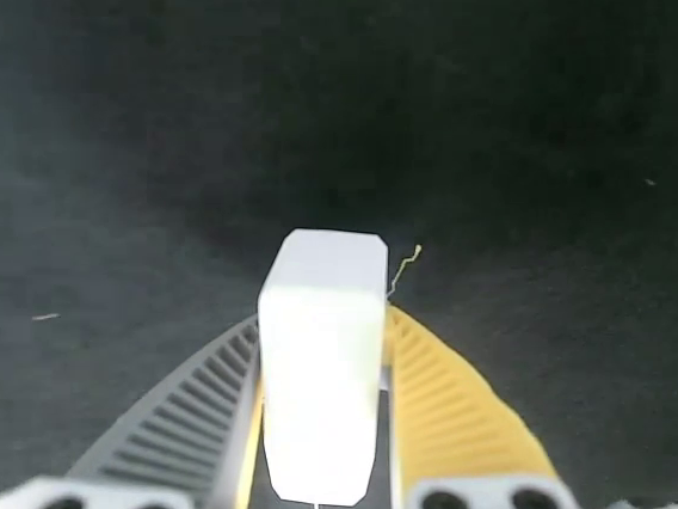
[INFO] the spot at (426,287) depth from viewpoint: 16 cm
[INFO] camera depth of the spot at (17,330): 16 cm
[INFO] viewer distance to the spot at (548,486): 8 cm
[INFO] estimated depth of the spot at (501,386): 18 cm
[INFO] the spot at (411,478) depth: 8 cm
